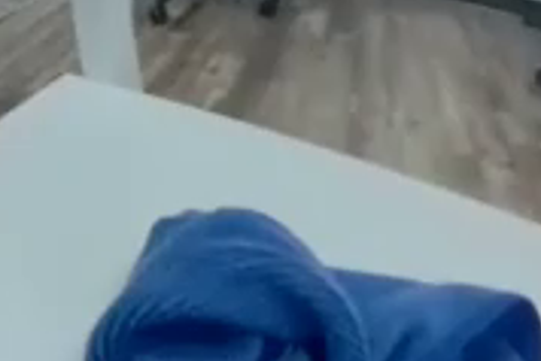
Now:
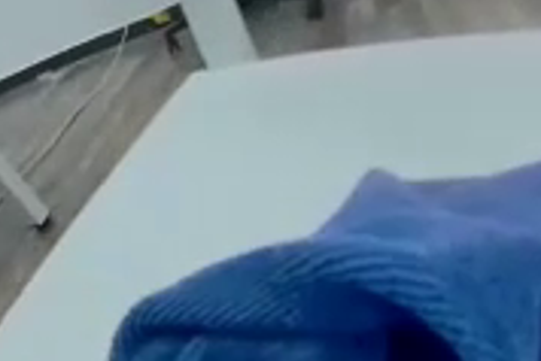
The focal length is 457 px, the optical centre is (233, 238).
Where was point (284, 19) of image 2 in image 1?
[236, 5]
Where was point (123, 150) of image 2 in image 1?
[26, 79]
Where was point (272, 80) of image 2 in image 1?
[134, 117]
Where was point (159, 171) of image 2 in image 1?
out of view
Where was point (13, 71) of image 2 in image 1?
out of view
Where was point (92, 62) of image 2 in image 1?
out of view
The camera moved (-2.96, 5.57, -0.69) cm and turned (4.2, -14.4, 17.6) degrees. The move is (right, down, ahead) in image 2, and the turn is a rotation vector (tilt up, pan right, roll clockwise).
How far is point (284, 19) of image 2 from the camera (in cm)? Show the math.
Same point in image 1: (236, 5)
Lens distortion: too large to triangulate
Estimated depth ≈ 158.9 cm
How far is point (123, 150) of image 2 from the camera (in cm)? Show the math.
Same point in image 1: (26, 79)
Lens distortion: too large to triangulate
Estimated depth ≈ 132.0 cm
